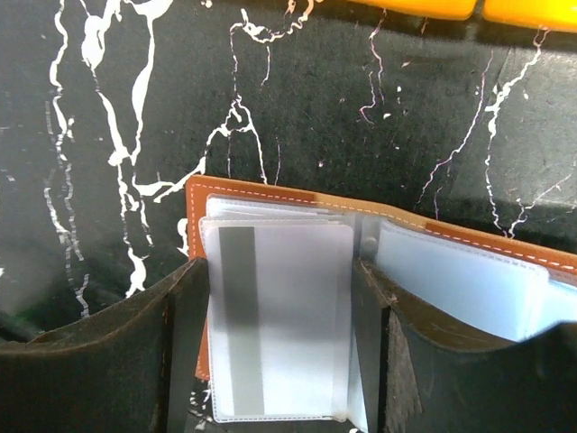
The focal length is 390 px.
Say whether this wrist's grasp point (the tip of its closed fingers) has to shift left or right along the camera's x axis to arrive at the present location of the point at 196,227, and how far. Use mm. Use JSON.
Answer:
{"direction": "left", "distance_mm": 37}

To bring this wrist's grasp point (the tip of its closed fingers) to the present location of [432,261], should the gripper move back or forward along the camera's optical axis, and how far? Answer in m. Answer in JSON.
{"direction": "back", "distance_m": 0.022}

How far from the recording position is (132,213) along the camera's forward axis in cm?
18.9

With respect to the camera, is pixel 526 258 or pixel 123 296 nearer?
pixel 526 258

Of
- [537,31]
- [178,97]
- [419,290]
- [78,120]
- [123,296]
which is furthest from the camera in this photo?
[123,296]

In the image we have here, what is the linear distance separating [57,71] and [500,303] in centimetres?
20.2

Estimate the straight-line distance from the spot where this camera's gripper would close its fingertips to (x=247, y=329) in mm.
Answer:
29

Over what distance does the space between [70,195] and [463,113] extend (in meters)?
0.186

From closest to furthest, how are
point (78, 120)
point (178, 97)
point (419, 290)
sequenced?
point (419, 290) → point (178, 97) → point (78, 120)

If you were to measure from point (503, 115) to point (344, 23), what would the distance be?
0.058 meters

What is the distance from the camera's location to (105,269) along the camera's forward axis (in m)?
0.211

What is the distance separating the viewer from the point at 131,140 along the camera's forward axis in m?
0.175

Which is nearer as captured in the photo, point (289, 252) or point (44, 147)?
point (289, 252)

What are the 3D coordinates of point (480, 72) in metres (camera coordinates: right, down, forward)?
(0.058, -0.044, 0.117)

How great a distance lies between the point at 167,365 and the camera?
0.096 m

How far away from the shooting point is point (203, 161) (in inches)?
6.48

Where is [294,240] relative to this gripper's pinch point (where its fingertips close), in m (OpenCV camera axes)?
(0.006, -0.010, -0.005)

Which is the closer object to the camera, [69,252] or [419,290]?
[419,290]

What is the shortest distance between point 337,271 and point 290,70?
7.5cm

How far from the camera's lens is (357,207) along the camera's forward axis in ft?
0.469

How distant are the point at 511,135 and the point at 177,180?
0.130m

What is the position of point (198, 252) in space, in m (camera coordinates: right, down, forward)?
(-0.041, 0.016, 0.179)

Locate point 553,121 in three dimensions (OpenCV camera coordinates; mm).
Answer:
(79, -28, 113)

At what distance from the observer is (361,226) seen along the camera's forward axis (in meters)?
0.141

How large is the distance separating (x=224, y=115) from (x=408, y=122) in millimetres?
70

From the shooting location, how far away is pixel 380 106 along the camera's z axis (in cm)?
13.1

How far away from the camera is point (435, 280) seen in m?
0.128
